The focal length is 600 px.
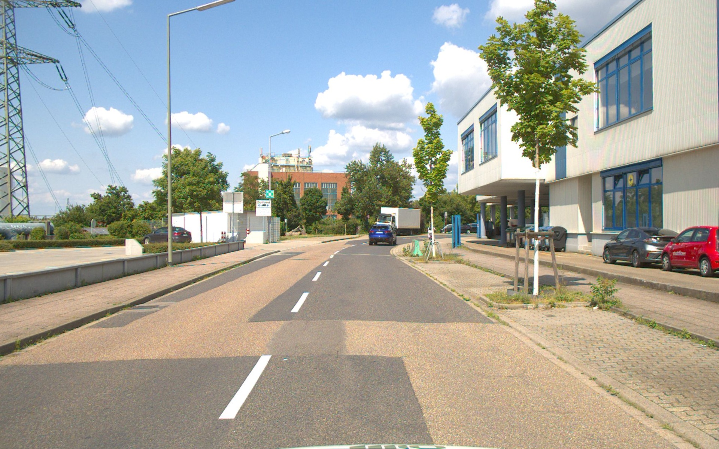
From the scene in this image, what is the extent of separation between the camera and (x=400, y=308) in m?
11.0

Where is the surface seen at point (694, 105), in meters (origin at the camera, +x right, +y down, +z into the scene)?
(11.81, -3.96, 21.71)

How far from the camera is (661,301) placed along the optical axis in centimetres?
1084

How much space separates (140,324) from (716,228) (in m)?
16.4

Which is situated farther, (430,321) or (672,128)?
(672,128)

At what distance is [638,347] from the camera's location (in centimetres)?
743

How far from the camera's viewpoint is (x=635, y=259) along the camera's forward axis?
22.4m

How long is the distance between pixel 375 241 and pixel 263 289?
34.5m

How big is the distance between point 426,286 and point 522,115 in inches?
192

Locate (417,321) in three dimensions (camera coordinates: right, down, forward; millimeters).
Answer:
(802, 1479, 9316)

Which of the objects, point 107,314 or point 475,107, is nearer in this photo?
point 107,314

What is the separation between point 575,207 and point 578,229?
1290 mm

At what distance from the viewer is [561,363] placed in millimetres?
6690

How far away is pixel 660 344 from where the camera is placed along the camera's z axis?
25.0 feet

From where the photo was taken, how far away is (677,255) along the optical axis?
19.6m

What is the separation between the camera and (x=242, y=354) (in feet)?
22.4

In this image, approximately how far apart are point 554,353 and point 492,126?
36886mm

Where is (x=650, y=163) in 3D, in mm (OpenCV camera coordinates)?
(12061, -2323, 25611)

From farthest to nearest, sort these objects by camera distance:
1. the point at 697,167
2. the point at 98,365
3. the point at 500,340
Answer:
the point at 697,167
the point at 500,340
the point at 98,365

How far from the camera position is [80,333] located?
27.7 feet

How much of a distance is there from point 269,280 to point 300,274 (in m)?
1.95

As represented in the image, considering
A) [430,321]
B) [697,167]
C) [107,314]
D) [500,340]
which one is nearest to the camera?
[500,340]
